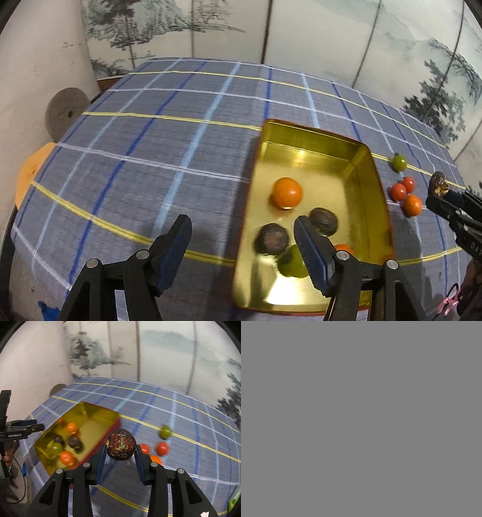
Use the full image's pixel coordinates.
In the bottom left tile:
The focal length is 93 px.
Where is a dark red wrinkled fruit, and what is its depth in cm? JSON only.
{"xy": [121, 444], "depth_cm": 10.0}
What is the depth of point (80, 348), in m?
1.024
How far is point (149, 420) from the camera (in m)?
0.295
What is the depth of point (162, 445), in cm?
19.5
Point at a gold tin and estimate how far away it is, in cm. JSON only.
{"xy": [90, 413], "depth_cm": 33.3}
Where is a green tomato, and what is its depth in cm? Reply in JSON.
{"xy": [165, 432], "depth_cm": 22.1}
